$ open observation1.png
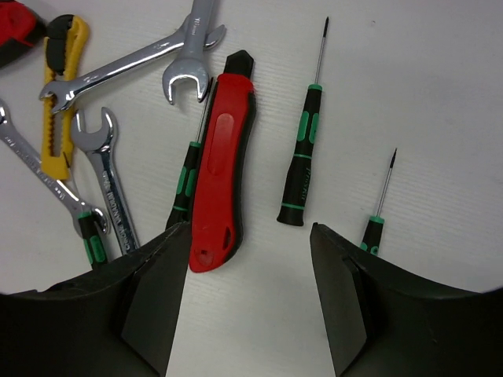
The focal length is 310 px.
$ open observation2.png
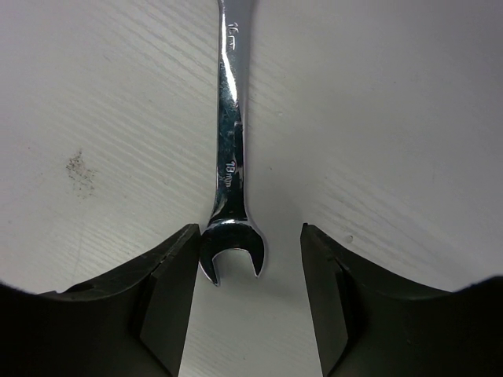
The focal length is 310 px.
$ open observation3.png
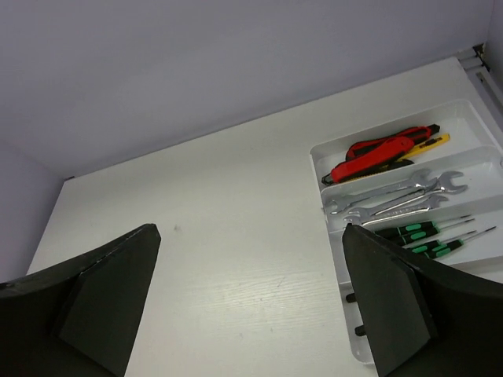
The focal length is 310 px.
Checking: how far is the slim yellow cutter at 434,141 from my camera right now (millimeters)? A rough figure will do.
515
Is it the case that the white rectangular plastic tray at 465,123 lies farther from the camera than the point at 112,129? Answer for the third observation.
No.
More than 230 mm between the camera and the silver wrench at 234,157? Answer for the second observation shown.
No.
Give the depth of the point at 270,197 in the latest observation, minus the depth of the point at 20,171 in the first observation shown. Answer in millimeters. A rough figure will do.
347
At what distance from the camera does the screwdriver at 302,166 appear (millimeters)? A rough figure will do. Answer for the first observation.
210
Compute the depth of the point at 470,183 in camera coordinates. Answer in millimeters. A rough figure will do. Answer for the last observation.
460
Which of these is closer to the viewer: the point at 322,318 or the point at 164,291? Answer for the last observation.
point at 322,318
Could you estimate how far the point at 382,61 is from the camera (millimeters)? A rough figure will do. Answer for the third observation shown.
634
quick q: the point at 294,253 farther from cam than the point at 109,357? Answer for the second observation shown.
Yes.
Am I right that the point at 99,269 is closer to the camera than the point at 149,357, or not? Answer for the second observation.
No.
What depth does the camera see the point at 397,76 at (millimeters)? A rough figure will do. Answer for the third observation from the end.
210
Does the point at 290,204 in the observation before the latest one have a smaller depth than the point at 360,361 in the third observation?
Yes.
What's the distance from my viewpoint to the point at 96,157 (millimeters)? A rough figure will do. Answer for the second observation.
152
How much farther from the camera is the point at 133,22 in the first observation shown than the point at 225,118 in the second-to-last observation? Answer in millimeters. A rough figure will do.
91
